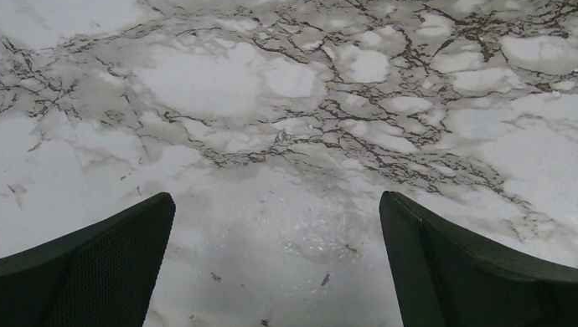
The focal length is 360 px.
Compute the depth of the surface at column 252, row 130 in camera coordinates. Report lengths in meters.
Answer:
0.204
Measure the straight-line distance from the surface at column 252, row 130 to the surface at column 152, row 96. Report lengths in meters.
Answer:
0.068
Give the range difference of the surface at column 353, row 261 relative to the surface at column 487, row 324. Report lengths in meters.
Answer:
0.105
Estimate how far the surface at column 489, row 32 lies from the surface at column 136, row 293 in the physical scene. Report lengths in meters.
Answer:
0.211
Depth of the surface at column 489, row 32 from the viewer in meters?
Answer:
0.196
Am I right that the surface at column 255, row 155 is closer to the camera than the surface at column 136, row 293, or not? Reply YES or NO.
Answer:
NO.
So how far away from us is the surface at column 152, row 96 in this picture in meters?
Answer:
0.221
What's the 3D distance the surface at column 353, row 261 to the surface at column 487, row 324 in meters?
Answer:
0.107
